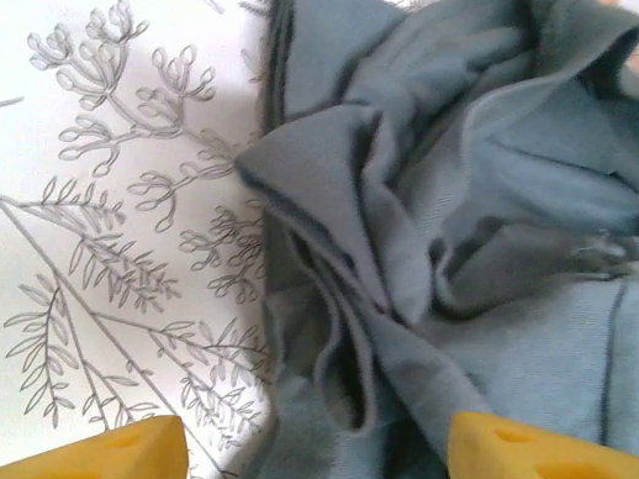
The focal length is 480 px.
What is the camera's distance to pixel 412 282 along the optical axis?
0.141 metres

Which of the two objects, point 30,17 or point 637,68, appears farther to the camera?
point 637,68

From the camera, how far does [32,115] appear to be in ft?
0.439

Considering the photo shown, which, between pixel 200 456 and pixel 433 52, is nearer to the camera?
pixel 200 456

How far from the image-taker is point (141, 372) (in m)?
0.138

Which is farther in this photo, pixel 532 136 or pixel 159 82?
pixel 532 136

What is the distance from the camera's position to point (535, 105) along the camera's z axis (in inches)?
6.54

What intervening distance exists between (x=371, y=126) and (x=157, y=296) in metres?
0.085

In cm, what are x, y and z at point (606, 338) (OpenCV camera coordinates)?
(8.5, 2.9, 14.1)

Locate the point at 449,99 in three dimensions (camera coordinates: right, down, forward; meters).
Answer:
(0.045, -0.048, 0.169)

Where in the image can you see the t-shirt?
[453,209]

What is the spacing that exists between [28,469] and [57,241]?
0.079 m

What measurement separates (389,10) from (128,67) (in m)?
0.098

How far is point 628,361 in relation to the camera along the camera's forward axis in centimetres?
14.5

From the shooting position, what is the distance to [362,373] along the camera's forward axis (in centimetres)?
12.9

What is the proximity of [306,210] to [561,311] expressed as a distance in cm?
7.7

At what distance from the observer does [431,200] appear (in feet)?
0.480

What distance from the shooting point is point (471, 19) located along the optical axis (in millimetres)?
186
